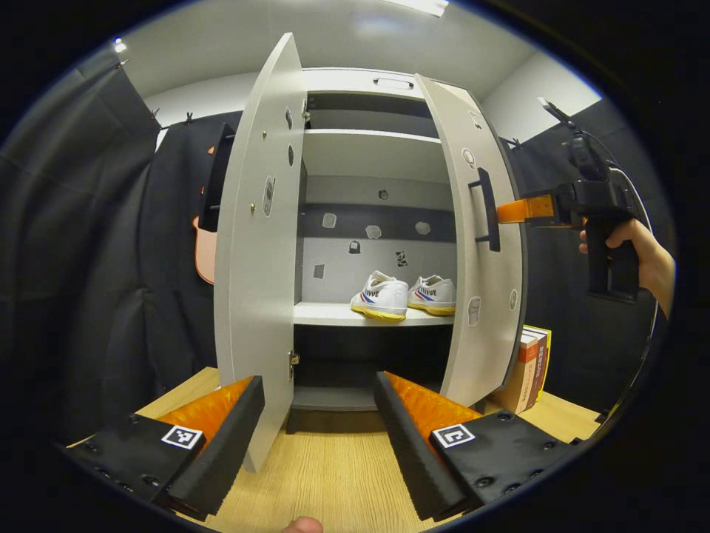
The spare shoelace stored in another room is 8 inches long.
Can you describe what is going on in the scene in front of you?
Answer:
A pale cabinet stands with its doors open, showing a pair of sneakers on an inner shelf. A hand on the right holds a black and orange gripper at the handle of one door, and your own gripper jaws are in the foreground. Black curtains hang around the area, and some books stand beside the cabinet.
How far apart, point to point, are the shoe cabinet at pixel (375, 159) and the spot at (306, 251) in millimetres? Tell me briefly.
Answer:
Approximately 360 mm.
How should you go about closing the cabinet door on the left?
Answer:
Push gently on its outer face so it swings on its hinges, keeping the jaws clear of the closing edge.
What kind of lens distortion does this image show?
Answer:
Strong fisheye distortion with dark corners
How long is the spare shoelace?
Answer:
8 inches
